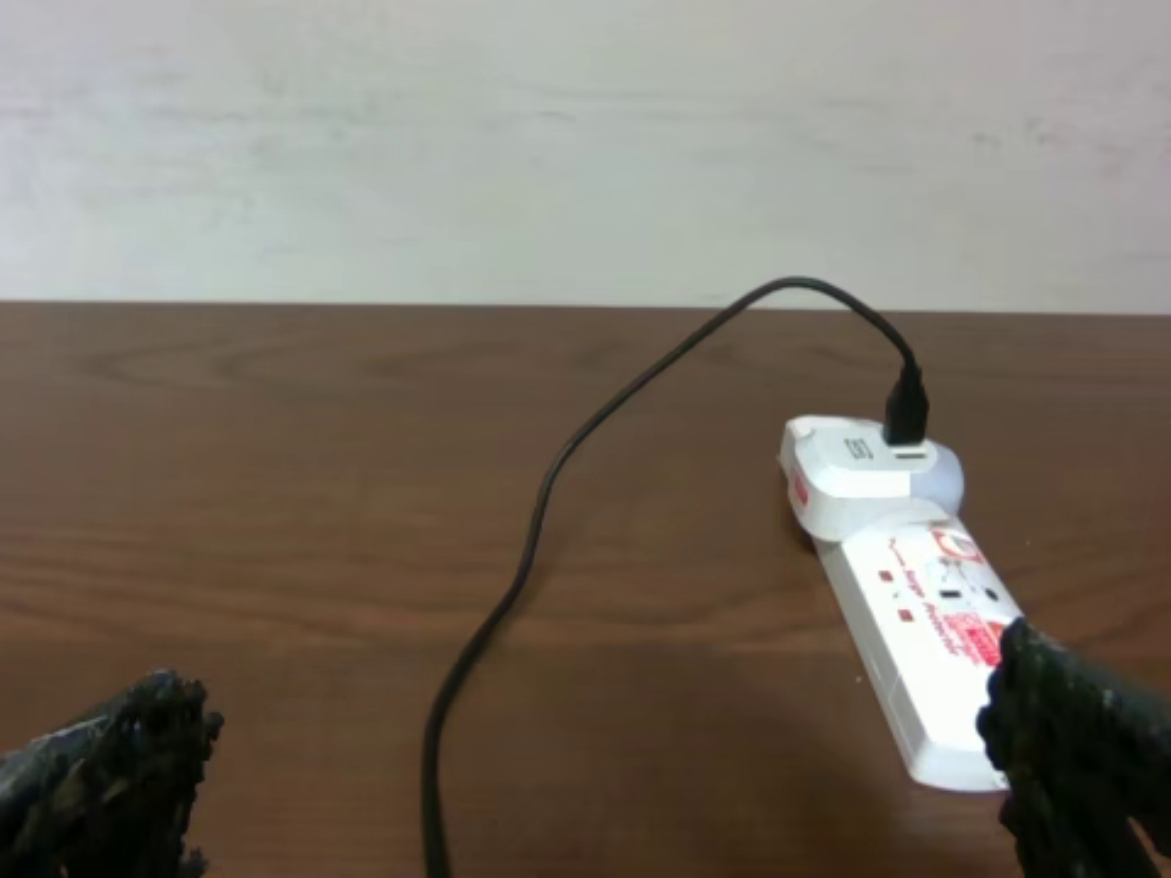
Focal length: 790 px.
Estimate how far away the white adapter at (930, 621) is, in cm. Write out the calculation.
True size ≈ 15.5 cm
Edges: (849, 420), (998, 789)
Size in the image = √((998 − 849)² + (789 − 420)²) = 398 px
Distance = focal length × true size ÷ size in the image = 790 × 15.5 ÷ 398 = 30.8 cm
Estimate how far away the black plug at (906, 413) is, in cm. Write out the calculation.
True size ≈ 3.5 cm
Edges: (903, 444), (913, 364)
Size in the image = √((913 − 903)² + (444 − 364)²) = 81 px
Distance = focal length × true size ÷ size in the image = 790 × 3.5 ÷ 81 = 34.1 cm
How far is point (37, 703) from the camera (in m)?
0.298
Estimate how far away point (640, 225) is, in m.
0.589
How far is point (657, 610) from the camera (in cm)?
34.4
